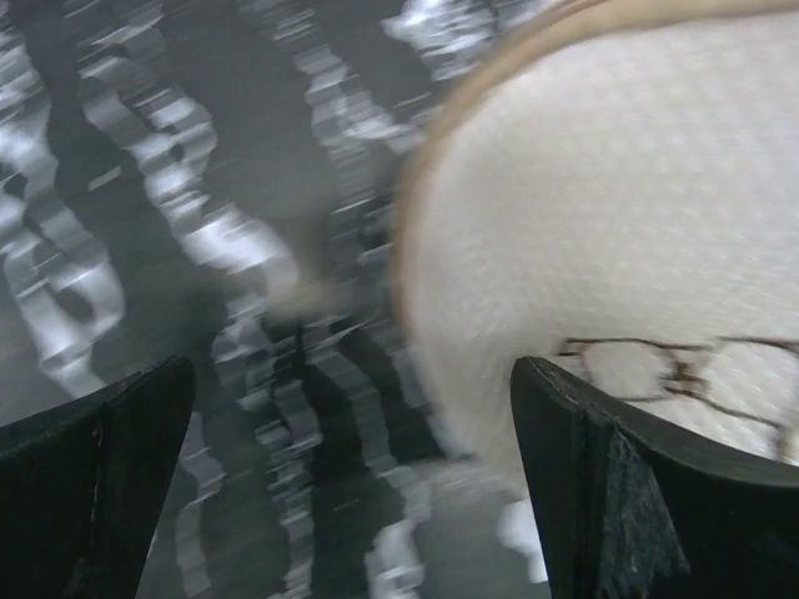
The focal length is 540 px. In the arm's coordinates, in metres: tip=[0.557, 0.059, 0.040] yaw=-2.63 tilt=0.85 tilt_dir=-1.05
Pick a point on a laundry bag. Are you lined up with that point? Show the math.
Laundry bag: at (698, 212)
Going straight down, the gripper lands at: (352, 356)
Error right in the image ≈ 0.100 m
Error up in the image ≈ 0.044 m
Image right, in the arm's axes = (cos(yaw), sin(yaw)) = (cos(-2.63), sin(-2.63)) = (-0.872, -0.490)
Image up, in the arm's axes = (-sin(yaw), cos(yaw)) = (0.490, -0.872)
Move = error right · image right + error up · image up = 0.100 · (-0.872, -0.490) + 0.044 · (0.490, -0.872) = (-0.066, -0.087) m
Goal = tip + move = (0.557, 0.059) + (-0.066, -0.087) = (0.491, -0.028) m
Distance to move = √((-0.066)² + (-0.087)²) = 0.109 m
Lined up (within 0.02 m)? 0.109 ≥ 0.02, so no
